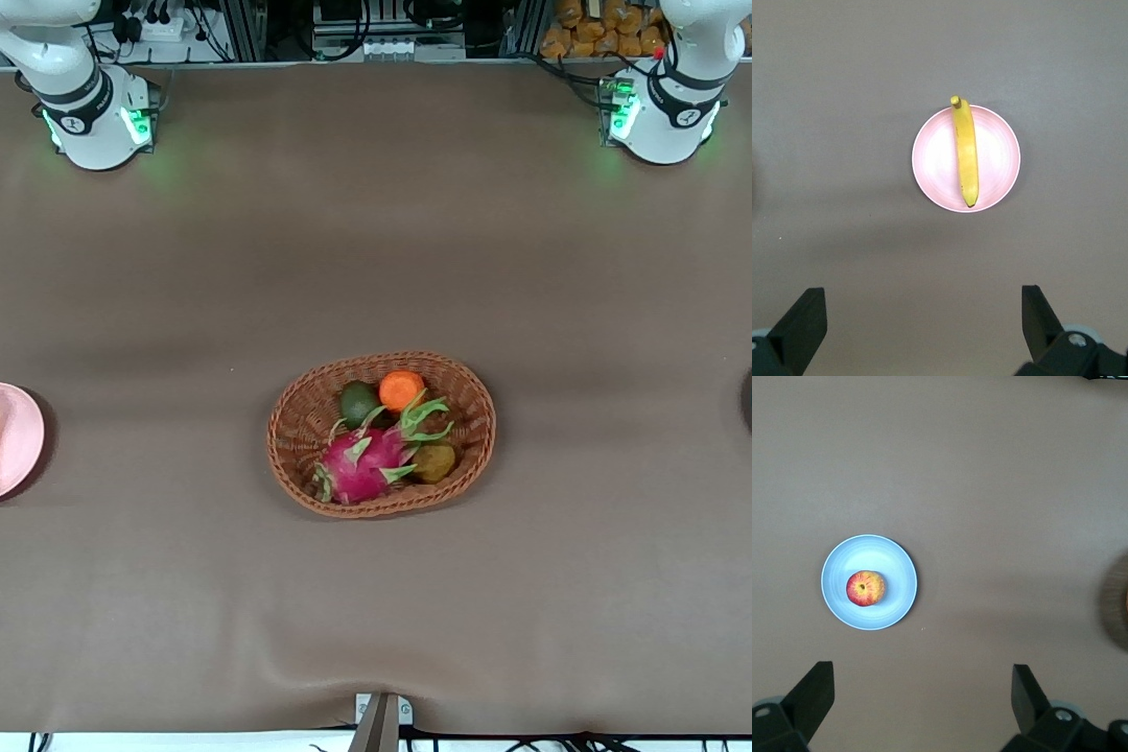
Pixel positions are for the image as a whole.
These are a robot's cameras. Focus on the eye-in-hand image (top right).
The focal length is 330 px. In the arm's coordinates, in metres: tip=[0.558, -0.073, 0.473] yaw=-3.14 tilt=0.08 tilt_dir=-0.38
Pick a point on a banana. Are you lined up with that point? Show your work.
Banana: at (965, 152)
Where the gripper would land: (955, 180)
Offset right in the picture ≈ 0.019 m
Offset up in the picture ≈ 0.055 m
Picture right, in the arm's axes = (cos(yaw), sin(yaw)) = (cos(-3.14), sin(-3.14)) = (-1.000, -0.002)
Picture up, in the arm's axes = (-sin(yaw), cos(yaw)) = (0.002, -1.000)
Move = offset right × picture right + offset up × picture up = 0.019 × (-1.000, -0.002) + 0.055 × (0.002, -1.000) = (-0.019, -0.055) m
Goal = tip + move = (0.558, -0.073) + (-0.019, -0.055) = (0.539, -0.128) m
Distance to move = √((-0.019)² + (-0.055)²) = 0.058 m
Lined up (within 0.02 m)? 0.058 ≥ 0.02, so no
